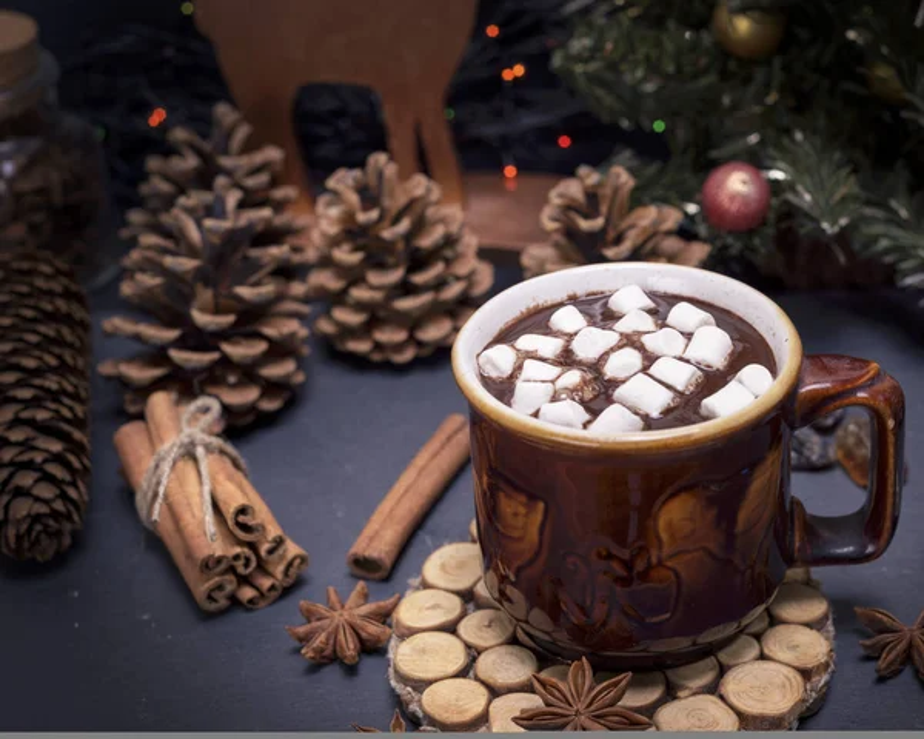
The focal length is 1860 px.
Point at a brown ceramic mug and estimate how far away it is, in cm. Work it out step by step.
Pixel: (662, 491)
Endpoints: (481, 535), (903, 433)
Span in the image = sqrt((903 - 481)^2 + (535 - 433)^2) = 434 px
Actual span: about 10.9 cm
Distance = focal length * actual span / span in the image = 1860 * 10.9 / 434 = 46.7 cm
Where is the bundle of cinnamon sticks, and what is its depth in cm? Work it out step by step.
Pixel: (236, 518)
Endpoints: (137, 421), (273, 601)
Span in the image = sqrt((273 - 137)^2 + (601 - 421)^2) = 226 px
Actual span: about 6.5 cm
Distance = focal length * actual span / span in the image = 1860 * 6.5 / 226 = 53.5 cm
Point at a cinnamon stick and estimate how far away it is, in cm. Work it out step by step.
Pixel: (168, 524)
Endpoints: (120, 428), (219, 610)
Span in the image = sqrt((219 - 120)^2 + (610 - 428)^2) = 207 px
Actual span: about 6.1 cm
Distance = focal length * actual span / span in the image = 1860 * 6.1 / 207 = 54.8 cm
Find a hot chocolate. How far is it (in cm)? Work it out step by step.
Pixel: (629, 362)
Endpoints: (478, 362), (773, 362)
Span in the image = 773 - 478 = 295 px
Actual span: about 7.6 cm
Distance = focal length * actual span / span in the image = 1860 * 7.6 / 295 = 47.9 cm
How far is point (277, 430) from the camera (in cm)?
61.9
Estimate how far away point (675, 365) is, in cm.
46.9
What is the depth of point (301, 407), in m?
0.630
